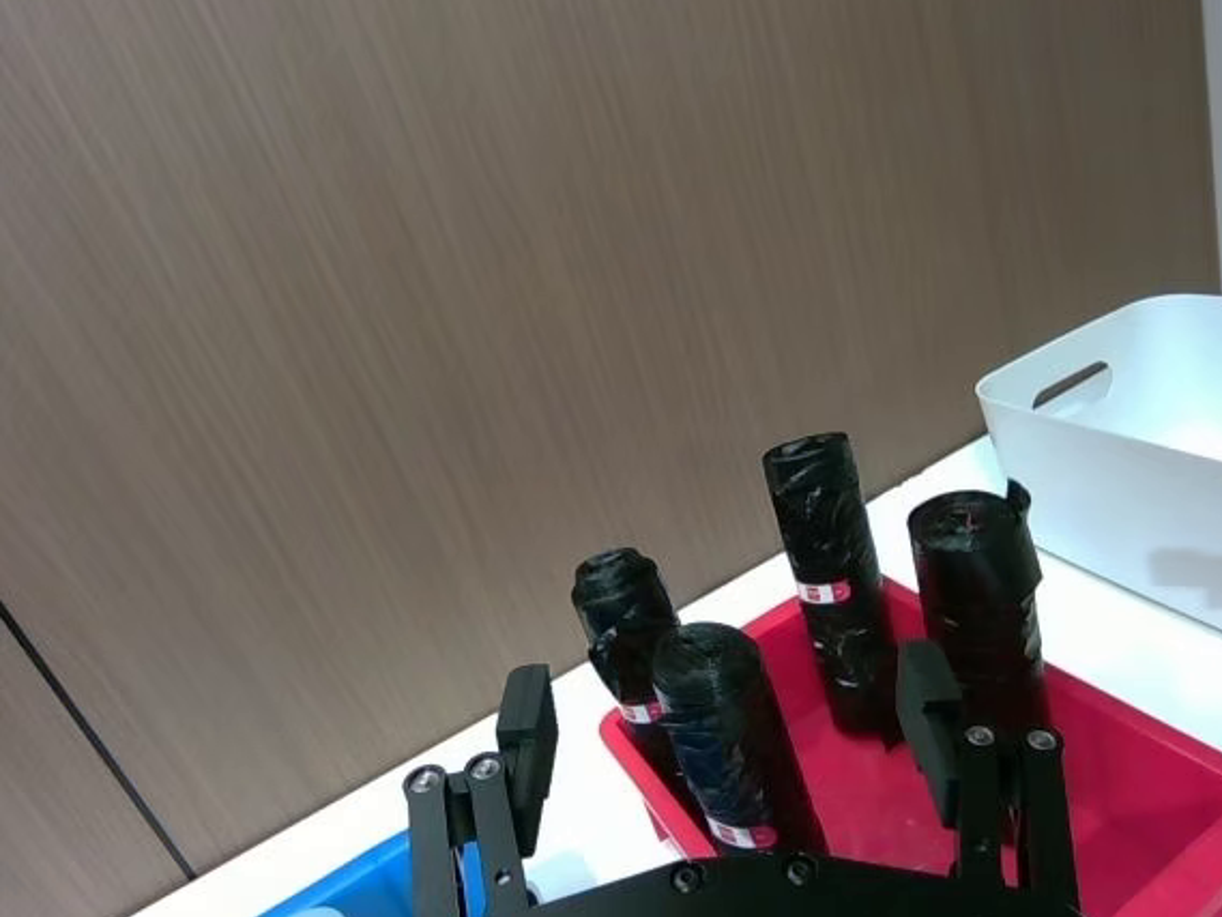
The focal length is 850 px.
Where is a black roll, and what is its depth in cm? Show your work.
Location: (722, 720)
Endpoints: (678, 764), (784, 728)
Size in the image = √((784 - 678)² + (764 - 728)²) = 112 px
Physical size ≈ 4.0 cm
Distance from the camera = focal length × physical size / size in the image = 850 × 4.0 / 112 = 30.4 cm
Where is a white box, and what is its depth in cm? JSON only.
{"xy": [1186, 473], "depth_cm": 42.3}
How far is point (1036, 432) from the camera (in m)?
0.51
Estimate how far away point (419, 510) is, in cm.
53.0
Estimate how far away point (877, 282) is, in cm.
65.6
